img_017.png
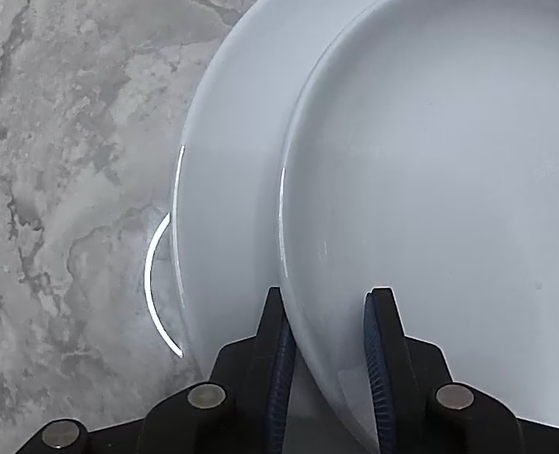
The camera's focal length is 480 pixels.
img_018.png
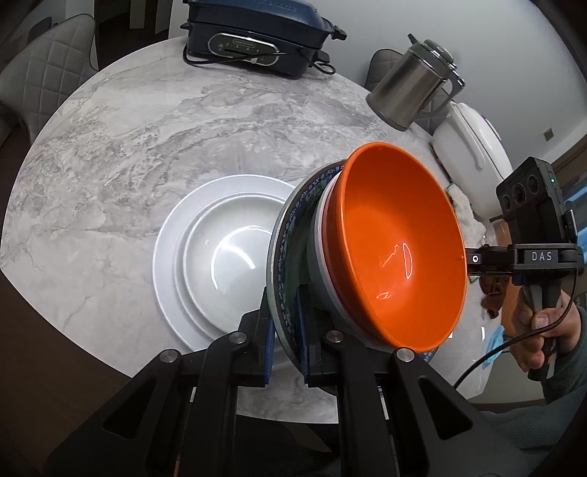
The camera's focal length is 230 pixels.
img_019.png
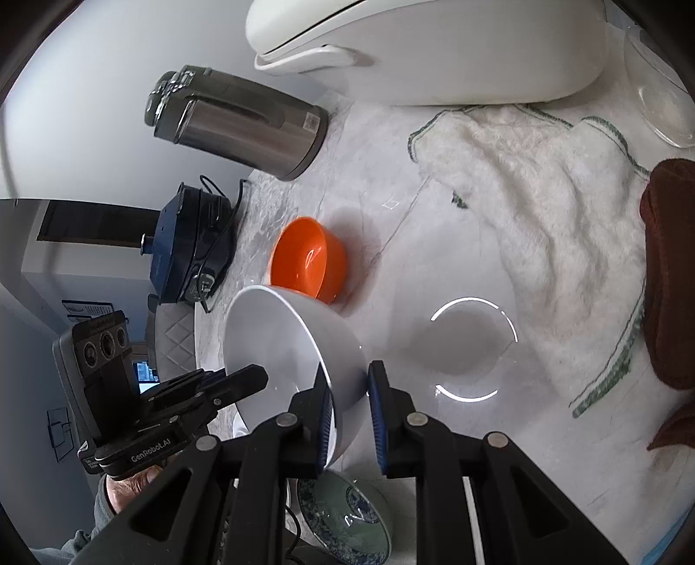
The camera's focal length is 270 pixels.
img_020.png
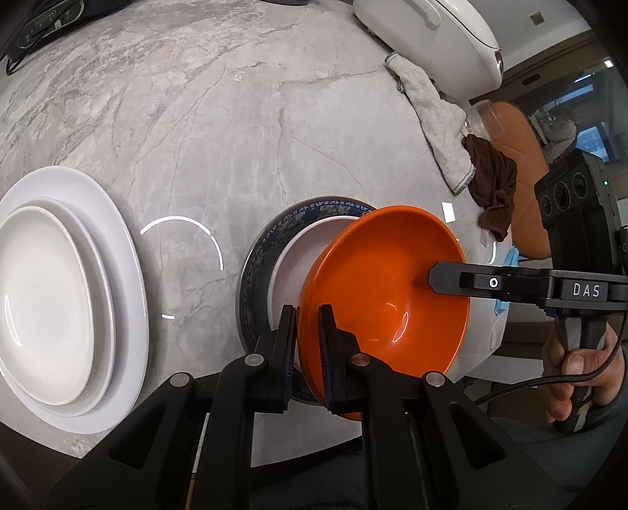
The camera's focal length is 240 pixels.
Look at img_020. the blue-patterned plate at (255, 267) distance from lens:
131 millimeters
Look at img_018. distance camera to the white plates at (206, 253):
216 millimeters
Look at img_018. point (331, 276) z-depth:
93 millimeters
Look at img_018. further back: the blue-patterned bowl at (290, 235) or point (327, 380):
the blue-patterned bowl at (290, 235)
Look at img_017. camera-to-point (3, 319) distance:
142 millimeters
